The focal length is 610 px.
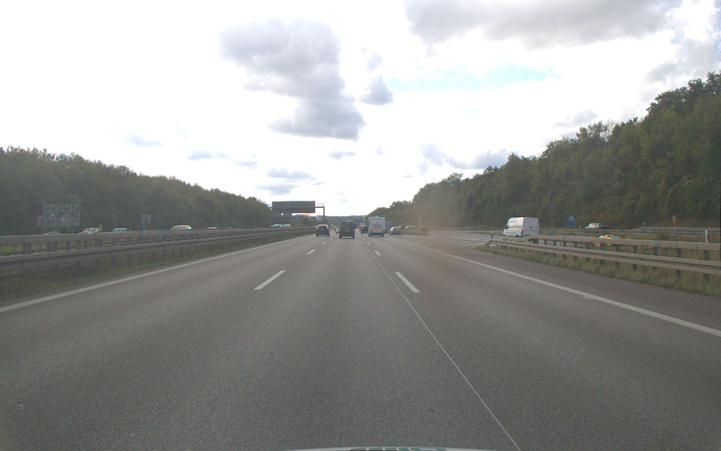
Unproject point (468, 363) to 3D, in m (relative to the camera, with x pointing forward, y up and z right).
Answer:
(6.90, -1.54, 1.16)

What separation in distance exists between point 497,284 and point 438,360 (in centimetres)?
955

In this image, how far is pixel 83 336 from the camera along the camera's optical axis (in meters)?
8.21

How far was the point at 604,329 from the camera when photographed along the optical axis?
30.3 feet

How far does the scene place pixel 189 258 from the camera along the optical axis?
25757mm

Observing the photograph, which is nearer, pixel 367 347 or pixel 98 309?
pixel 367 347

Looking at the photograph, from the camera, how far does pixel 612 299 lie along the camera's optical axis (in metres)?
13.2

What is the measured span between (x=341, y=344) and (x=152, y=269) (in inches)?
560

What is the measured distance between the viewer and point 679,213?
3122 inches

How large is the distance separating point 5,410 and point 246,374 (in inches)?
84.6

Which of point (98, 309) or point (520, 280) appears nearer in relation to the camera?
point (98, 309)

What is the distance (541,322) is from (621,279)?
1025 centimetres

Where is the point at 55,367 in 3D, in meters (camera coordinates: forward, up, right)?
(6.46, -1.47, -3.32)

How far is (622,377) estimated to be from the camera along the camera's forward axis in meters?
6.29

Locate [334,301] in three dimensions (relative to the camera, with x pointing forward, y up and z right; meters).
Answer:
(12.15, -1.52, -0.63)

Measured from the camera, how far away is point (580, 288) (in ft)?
50.5

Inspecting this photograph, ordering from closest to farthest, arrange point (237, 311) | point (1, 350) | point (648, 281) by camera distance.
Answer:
point (1, 350) → point (237, 311) → point (648, 281)

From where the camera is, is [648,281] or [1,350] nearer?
[1,350]

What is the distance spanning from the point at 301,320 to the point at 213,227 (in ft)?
89.5

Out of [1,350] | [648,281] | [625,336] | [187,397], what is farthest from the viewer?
[648,281]

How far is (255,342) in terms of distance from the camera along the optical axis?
7.91m

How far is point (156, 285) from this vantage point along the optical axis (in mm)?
15077

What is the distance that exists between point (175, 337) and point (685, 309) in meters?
9.33
